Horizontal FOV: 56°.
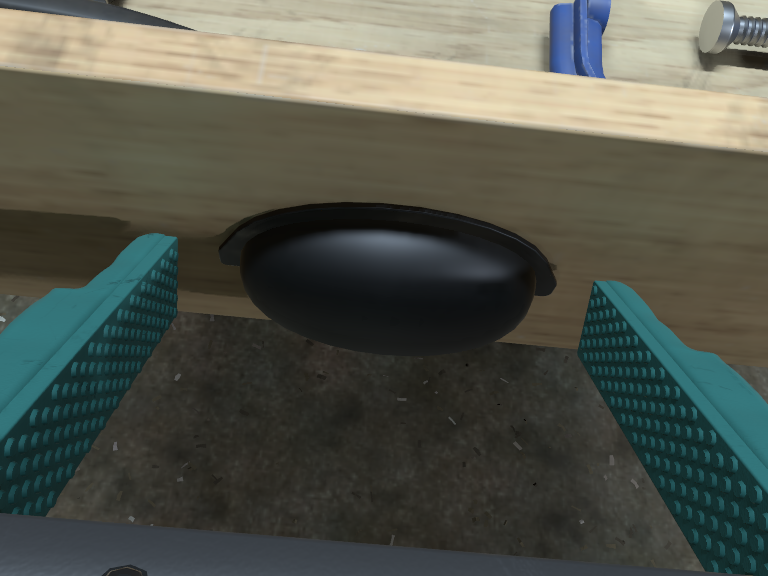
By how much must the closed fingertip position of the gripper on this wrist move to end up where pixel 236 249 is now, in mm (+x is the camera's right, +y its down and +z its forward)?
(-44, -14, 8)

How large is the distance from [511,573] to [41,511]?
0.277ft

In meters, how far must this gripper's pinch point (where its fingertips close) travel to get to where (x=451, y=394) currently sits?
0.821

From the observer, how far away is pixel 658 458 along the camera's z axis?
0.507 feet

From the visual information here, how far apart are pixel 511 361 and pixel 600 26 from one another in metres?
0.770

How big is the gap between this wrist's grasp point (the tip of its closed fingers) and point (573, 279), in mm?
61

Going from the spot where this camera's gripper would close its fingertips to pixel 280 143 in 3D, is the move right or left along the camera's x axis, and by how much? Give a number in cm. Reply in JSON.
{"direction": "left", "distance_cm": 2.5}

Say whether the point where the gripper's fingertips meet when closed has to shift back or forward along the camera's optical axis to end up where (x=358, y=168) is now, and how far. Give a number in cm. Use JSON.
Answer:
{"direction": "back", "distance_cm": 2.7}

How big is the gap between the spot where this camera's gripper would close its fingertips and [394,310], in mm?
10

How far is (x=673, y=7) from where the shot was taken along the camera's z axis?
345 millimetres

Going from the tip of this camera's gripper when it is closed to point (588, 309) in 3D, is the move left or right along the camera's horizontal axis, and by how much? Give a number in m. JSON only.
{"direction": "right", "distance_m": 0.059}

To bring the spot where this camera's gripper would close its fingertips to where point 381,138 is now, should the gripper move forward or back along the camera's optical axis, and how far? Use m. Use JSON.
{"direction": "back", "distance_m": 0.037}

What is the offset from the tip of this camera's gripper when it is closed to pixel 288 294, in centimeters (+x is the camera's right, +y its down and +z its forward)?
(-2.7, -0.1, -0.5)

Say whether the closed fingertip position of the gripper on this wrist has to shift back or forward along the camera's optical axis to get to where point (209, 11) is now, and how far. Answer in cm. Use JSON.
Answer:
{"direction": "forward", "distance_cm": 10.7}

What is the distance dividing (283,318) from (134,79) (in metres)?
0.079

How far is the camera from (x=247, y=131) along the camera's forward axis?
172mm

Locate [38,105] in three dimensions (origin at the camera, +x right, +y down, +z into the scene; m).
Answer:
(-0.080, -0.042, 0.168)

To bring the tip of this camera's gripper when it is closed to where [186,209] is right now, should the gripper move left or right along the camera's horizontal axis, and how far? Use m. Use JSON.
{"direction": "left", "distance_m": 0.055}

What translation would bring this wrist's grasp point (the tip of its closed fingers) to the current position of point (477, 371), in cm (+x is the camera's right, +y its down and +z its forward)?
(13.3, 11.6, 82.2)

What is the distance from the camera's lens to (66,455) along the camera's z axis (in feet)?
0.432
